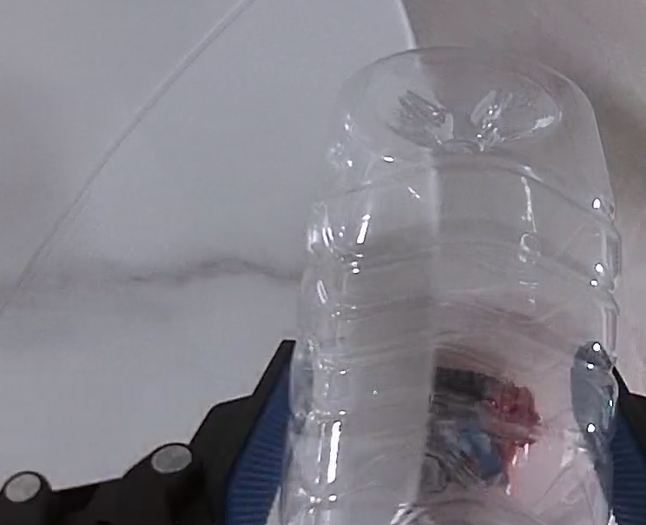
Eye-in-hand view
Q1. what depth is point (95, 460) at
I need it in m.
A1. 0.240 metres, roughly.

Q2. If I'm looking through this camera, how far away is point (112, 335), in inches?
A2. Its depth is about 10.3 inches.

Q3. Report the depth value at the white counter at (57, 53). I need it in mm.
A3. That's 320 millimetres.

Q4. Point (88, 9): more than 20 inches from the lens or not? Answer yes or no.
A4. No.

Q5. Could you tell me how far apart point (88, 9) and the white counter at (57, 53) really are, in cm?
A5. They're about 4.3 centimetres apart.

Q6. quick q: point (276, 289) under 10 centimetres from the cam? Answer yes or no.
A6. No.

